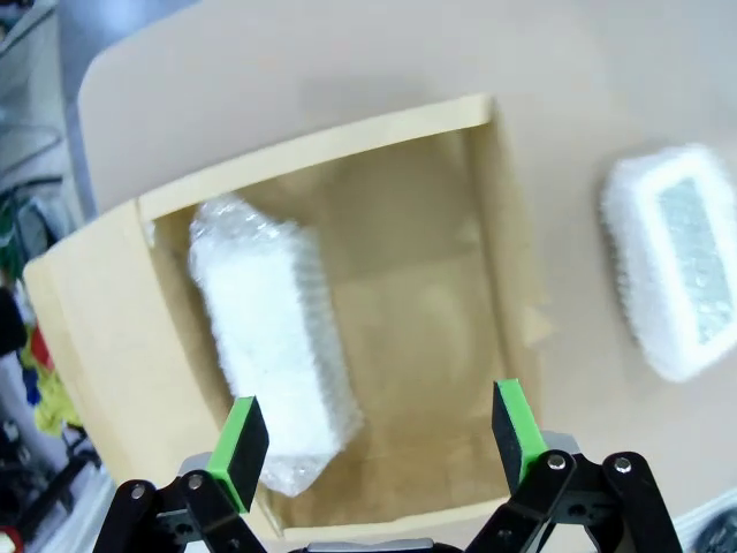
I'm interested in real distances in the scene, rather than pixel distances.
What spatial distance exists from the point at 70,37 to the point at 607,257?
1762 mm

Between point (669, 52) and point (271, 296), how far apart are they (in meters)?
0.332

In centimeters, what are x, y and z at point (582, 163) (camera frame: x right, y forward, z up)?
(14.5, 25.6, 8.3)

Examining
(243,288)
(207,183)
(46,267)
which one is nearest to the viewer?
(207,183)

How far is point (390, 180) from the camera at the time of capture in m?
0.268

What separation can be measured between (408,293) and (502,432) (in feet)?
0.540

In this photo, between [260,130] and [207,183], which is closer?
[207,183]

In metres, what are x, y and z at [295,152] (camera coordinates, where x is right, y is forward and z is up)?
(-0.035, 0.180, 0.059)

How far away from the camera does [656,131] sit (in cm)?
24.4

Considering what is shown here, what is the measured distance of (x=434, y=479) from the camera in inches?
10.78

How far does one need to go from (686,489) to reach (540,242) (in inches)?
14.17

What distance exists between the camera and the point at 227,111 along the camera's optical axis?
26.2 centimetres

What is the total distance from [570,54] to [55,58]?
67.78 inches

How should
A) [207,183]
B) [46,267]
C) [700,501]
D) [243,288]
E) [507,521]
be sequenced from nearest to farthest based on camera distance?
[507,521] → [207,183] → [243,288] → [46,267] → [700,501]

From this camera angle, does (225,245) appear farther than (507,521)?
Yes

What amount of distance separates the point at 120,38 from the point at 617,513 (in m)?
1.614

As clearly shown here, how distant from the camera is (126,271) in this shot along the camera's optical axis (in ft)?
0.694

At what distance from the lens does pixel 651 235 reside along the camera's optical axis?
210mm

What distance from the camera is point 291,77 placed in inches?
9.98

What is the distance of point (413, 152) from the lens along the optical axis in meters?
0.262

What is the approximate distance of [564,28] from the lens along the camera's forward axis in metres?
0.229

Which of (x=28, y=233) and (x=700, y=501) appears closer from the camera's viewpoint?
(x=700, y=501)

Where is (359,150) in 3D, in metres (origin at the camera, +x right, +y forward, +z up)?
(-0.006, 0.176, 0.058)
